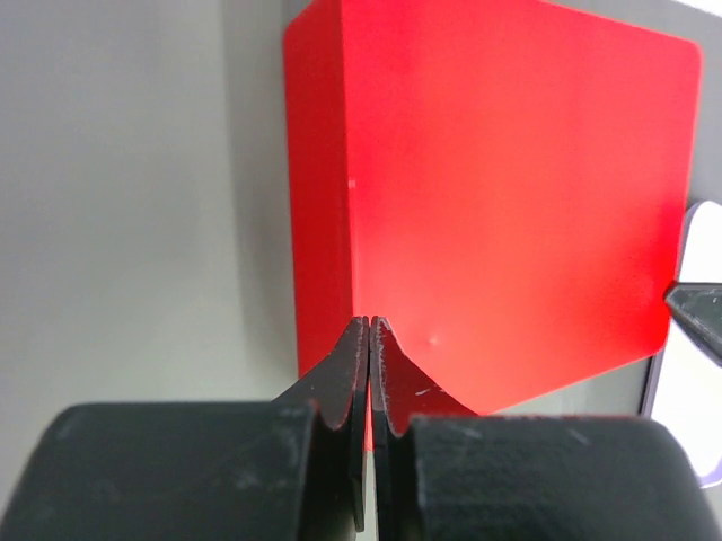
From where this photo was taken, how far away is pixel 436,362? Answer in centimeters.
19.7 centimeters
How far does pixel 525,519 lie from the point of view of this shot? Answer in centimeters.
2.9 centimeters
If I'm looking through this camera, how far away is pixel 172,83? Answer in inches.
7.4 inches
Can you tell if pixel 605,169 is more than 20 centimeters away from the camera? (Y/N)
Y
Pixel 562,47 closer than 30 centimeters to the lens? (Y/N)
Y
